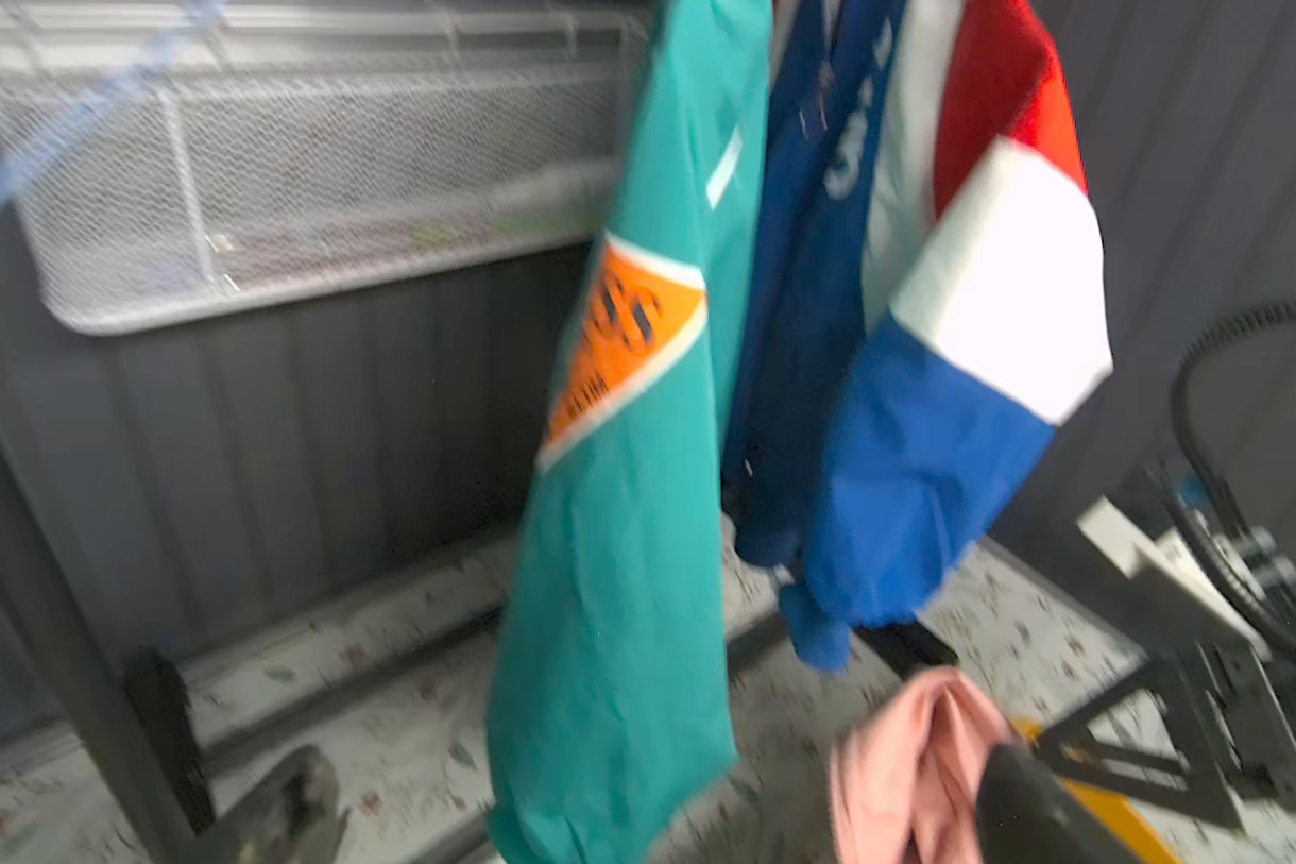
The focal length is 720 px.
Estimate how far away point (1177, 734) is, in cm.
30.9
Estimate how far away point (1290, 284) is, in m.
0.589
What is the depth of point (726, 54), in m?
0.231
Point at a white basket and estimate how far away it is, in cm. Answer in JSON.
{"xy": [490, 121], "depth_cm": 48.3}
